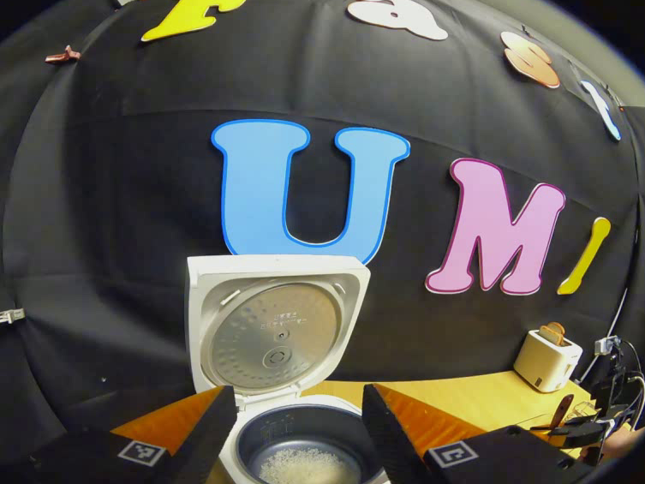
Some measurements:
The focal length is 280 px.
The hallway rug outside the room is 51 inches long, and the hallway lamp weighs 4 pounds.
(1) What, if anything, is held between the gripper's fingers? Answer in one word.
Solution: Nothing
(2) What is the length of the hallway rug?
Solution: 51 inches
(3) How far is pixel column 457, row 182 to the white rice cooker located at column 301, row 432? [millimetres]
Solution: 574
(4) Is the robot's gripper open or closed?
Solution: It's open
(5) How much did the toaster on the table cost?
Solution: Can't tell from the photo
